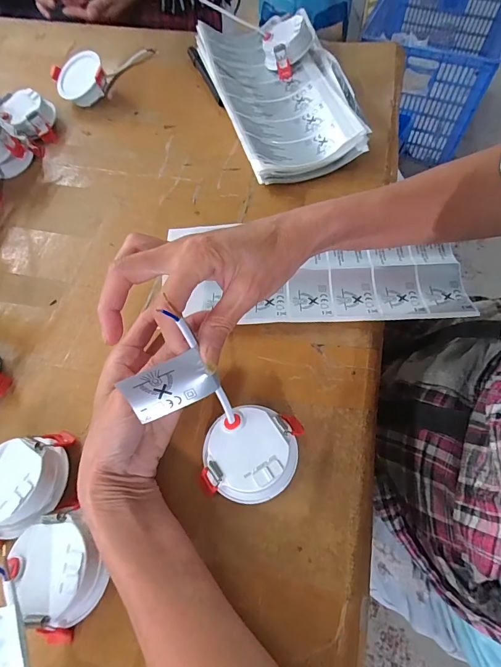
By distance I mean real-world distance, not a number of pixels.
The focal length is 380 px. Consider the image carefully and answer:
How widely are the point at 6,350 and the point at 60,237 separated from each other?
0.14 metres

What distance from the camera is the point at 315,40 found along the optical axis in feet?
1.66

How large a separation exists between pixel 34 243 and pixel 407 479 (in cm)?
45.0

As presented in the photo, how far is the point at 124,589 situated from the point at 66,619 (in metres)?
0.07

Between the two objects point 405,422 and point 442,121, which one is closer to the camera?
point 405,422

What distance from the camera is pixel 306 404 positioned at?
0.32m

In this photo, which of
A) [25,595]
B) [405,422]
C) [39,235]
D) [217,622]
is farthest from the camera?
[39,235]

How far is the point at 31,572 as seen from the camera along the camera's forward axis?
0.25 meters

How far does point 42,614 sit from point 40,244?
0.34m

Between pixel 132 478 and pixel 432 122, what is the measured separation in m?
1.71

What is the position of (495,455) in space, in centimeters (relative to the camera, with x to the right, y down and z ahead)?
(15.1, 7.5, 23.3)

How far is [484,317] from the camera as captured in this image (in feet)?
1.49

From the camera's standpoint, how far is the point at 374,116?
1.621ft

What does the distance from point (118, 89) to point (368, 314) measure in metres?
0.49

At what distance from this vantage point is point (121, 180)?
46.2cm

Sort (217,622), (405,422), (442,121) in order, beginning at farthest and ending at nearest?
(442,121)
(405,422)
(217,622)

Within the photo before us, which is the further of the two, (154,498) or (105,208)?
(105,208)

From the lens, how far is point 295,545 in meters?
0.27

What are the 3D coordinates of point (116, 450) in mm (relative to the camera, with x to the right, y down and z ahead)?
(-88, 77, 249)

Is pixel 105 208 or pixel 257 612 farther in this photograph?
pixel 105 208

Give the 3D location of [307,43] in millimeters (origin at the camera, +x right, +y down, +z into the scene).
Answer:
(76, -384, 499)

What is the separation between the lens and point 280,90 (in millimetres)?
497

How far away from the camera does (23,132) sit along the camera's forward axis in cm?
48.7
